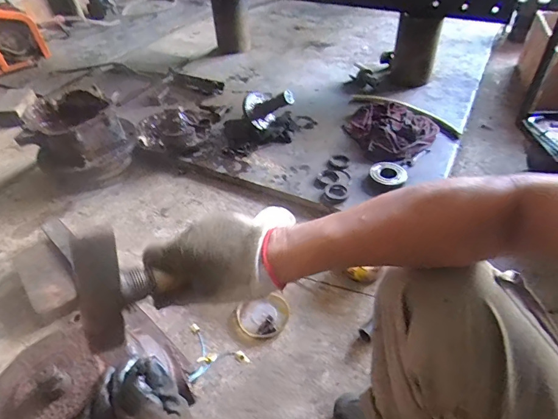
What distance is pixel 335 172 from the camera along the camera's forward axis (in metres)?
1.180

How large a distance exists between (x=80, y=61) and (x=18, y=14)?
30.2 cm

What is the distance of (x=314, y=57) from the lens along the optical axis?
1865mm

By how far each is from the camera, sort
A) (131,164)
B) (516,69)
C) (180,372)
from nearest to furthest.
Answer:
(180,372) → (131,164) → (516,69)

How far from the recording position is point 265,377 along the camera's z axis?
30.35 inches

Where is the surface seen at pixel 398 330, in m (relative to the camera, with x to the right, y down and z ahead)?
(0.126, 0.128, 0.413)

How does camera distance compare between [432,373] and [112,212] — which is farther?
[112,212]

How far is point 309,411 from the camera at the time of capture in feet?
2.367

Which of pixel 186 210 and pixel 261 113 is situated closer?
pixel 186 210

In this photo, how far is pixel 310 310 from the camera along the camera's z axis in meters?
0.885

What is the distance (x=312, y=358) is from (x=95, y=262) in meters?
0.590

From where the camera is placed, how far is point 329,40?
191.6 cm

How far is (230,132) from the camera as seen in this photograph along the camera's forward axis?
1.345 meters

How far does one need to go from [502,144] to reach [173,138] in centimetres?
106.2

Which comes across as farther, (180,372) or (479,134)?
(479,134)

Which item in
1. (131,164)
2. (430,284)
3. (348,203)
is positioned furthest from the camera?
(131,164)

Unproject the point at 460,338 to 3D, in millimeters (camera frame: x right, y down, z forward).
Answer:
(175, 125, 376)

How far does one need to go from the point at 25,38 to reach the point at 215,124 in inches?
47.03

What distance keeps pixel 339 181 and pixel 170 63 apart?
3.631ft

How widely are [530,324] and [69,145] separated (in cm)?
115.8

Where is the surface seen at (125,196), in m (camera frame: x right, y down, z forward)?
(-0.471, -0.040, 1.194)

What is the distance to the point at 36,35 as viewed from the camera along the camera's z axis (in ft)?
6.068

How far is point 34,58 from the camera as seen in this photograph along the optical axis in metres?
1.873
